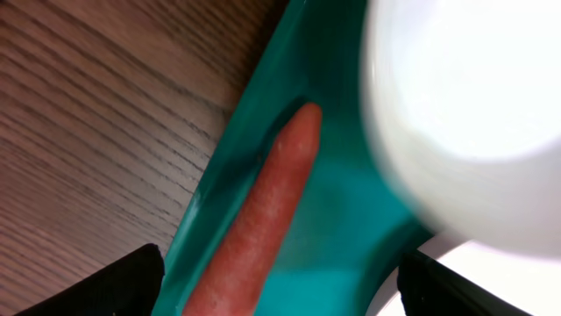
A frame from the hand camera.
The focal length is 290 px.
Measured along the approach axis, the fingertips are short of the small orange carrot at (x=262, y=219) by 2 cm.
